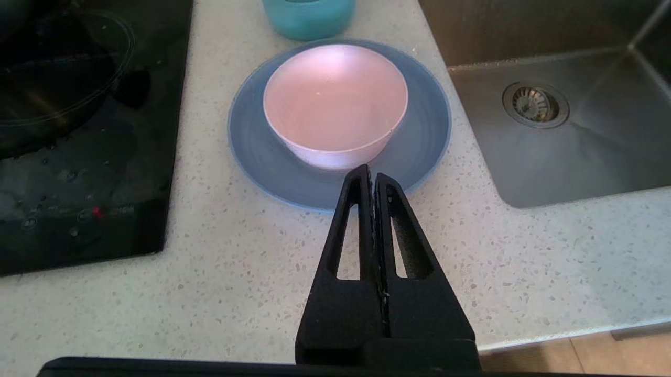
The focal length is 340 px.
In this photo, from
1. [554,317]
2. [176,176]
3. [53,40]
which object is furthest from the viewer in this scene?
[53,40]

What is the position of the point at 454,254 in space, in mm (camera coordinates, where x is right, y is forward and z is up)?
(91, 264, -48)

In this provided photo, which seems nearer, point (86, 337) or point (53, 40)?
point (86, 337)

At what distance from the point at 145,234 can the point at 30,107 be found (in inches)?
9.05

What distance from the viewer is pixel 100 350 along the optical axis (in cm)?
24.1

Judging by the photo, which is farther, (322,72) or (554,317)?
(322,72)

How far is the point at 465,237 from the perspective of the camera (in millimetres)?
270

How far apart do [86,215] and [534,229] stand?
1.226ft

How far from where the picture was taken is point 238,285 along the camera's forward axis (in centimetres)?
26.0

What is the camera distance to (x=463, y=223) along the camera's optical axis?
0.904ft

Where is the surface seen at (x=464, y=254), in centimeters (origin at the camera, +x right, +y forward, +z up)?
(9.9, 26.3, -4.8)

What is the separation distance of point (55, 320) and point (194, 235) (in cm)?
11.5

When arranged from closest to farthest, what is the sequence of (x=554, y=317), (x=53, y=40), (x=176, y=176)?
1. (x=554, y=317)
2. (x=176, y=176)
3. (x=53, y=40)

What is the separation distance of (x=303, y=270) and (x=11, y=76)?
0.41 meters

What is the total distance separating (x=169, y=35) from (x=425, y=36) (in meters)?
0.31

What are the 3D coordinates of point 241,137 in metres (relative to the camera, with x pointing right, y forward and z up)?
(-0.082, 0.295, 0.047)

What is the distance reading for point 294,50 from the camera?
1.157 feet

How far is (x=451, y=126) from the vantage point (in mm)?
322

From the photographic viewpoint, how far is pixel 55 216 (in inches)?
11.37

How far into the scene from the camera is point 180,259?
0.27 metres

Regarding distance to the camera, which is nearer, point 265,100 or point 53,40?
point 265,100

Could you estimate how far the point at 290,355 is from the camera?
0.23m

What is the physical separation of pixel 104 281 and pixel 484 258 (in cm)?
29.8
